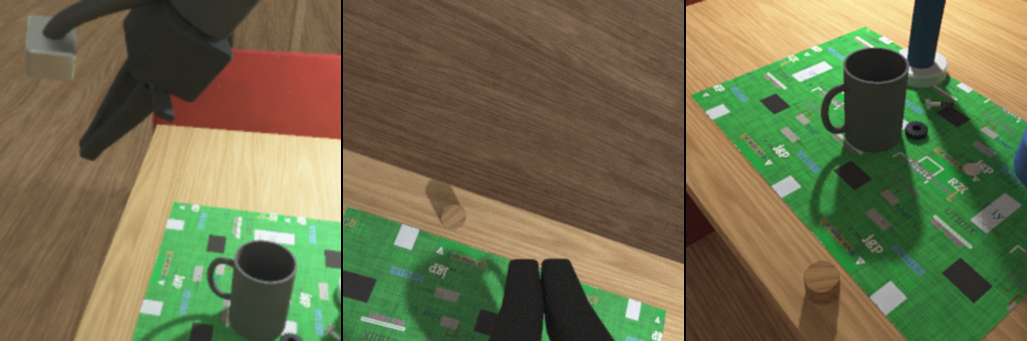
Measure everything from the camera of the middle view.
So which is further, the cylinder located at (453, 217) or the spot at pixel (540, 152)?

It's the spot at pixel (540, 152).

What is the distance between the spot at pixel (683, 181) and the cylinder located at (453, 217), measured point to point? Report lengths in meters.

1.388 m or so.

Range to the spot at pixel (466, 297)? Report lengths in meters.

The spot at pixel (466, 297) sits about 0.406 m away.

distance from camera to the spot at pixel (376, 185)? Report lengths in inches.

The depth is 15.6 in.

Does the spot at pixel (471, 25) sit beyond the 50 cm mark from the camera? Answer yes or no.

Yes

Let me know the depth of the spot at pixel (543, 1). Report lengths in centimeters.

Looks like 137.2 cm.

